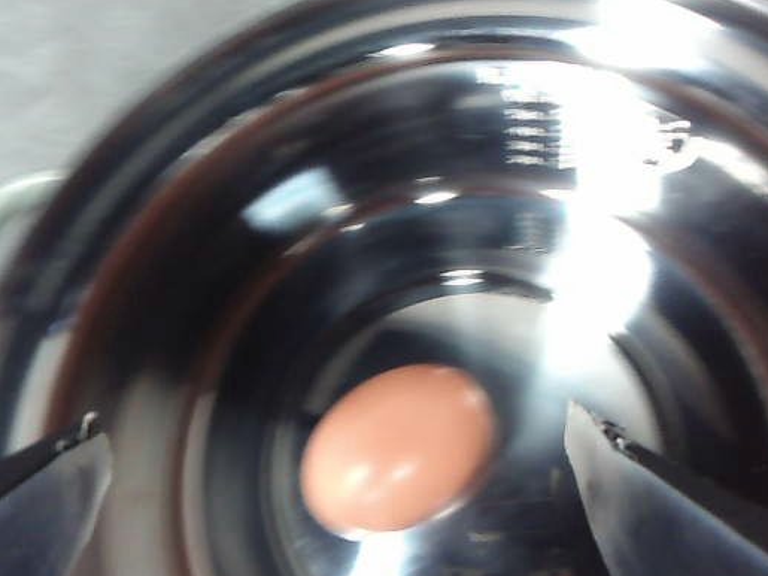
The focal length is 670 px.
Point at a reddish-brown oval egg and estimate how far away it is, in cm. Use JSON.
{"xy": [400, 451], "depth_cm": 18.5}
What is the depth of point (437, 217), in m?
0.239
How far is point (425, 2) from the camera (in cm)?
17.7
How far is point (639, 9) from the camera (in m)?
0.154
